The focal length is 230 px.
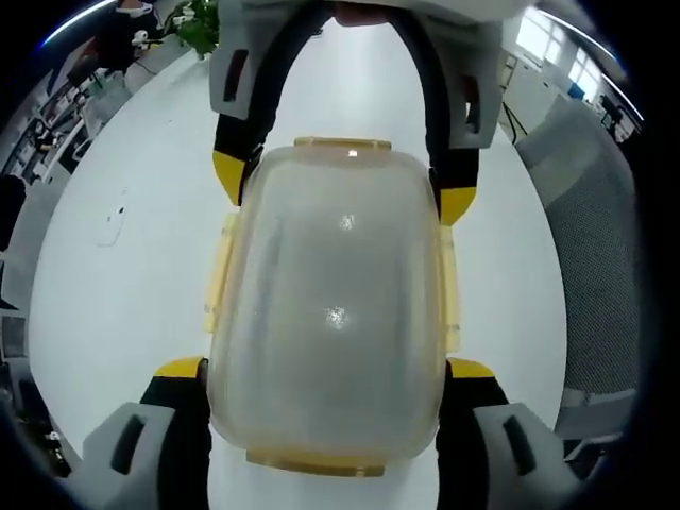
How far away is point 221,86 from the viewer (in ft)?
0.217

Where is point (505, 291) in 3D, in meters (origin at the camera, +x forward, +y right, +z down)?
(0.161, 0.157, 0.032)

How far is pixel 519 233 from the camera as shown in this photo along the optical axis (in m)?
0.183

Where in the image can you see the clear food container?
(329, 320)

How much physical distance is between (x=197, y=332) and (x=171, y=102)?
53.7 centimetres

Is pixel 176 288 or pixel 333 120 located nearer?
pixel 176 288

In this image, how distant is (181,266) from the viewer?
178 mm

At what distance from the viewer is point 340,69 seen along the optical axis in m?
0.312

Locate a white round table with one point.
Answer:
(129, 287)

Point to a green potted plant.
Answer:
[200, 21]

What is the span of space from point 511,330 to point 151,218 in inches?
15.74

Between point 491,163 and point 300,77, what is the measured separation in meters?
0.341

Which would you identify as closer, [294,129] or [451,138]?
[451,138]

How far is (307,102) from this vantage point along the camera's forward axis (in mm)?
263

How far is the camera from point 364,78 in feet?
0.970

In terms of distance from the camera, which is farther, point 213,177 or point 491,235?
point 213,177

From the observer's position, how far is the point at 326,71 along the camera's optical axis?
309mm

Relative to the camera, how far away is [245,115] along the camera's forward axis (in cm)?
7.9

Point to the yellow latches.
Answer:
(448, 287)

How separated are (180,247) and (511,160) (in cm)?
43.1

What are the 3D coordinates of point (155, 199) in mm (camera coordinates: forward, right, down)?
(211, -227, -73)
